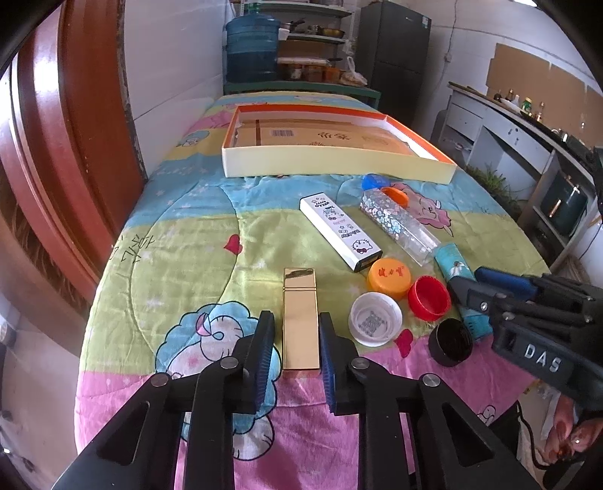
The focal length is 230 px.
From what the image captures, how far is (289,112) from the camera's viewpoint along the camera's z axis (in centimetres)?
37.2

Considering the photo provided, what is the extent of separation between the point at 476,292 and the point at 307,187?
173 millimetres

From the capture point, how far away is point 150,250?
0.154 meters

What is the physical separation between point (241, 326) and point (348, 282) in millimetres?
73

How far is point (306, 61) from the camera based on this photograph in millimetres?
861

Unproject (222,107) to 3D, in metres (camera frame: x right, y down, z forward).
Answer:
(-0.188, -0.382, 0.476)

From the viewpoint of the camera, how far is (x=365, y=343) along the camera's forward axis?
0.121 meters

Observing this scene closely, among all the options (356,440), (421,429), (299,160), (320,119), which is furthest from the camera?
(320,119)

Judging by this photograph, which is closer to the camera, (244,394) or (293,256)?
(244,394)

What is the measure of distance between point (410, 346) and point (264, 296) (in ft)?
0.312

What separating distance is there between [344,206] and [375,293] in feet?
0.332

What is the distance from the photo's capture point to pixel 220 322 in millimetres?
124

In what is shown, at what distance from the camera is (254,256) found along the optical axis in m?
0.158

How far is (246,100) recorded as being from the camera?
0.552 meters

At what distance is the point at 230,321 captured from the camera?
0.125m

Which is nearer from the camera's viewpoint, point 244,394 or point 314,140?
point 244,394

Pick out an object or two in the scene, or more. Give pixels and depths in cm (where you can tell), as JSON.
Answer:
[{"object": "white cartoon-printed box", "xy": [339, 231], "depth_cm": 16.8}, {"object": "clear glittery box", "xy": [395, 226]}, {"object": "slim gold box", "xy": [299, 301], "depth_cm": 12.0}]

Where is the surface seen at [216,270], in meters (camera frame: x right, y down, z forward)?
(-0.054, 0.007, 0.148)
